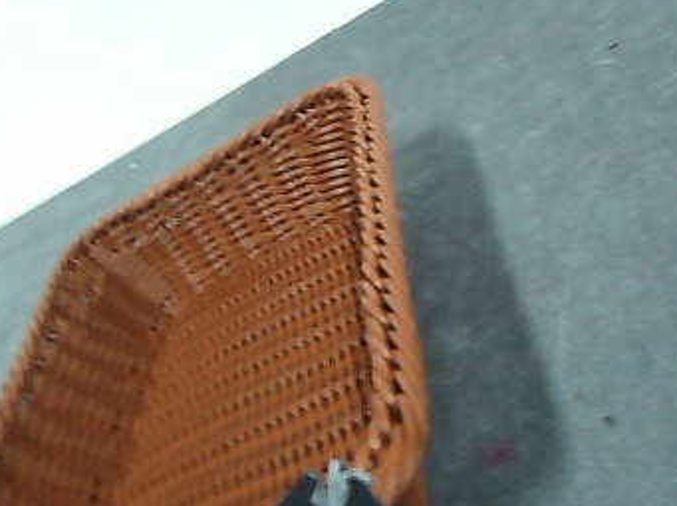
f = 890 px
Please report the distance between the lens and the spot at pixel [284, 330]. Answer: 0.402 metres
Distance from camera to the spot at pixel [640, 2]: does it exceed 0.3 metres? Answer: Yep
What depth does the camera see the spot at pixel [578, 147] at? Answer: 0.414 metres
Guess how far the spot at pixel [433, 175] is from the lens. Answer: 0.469 metres
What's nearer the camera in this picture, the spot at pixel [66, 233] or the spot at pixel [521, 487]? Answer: The spot at pixel [521, 487]
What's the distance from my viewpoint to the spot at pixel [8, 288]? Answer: 0.721 metres
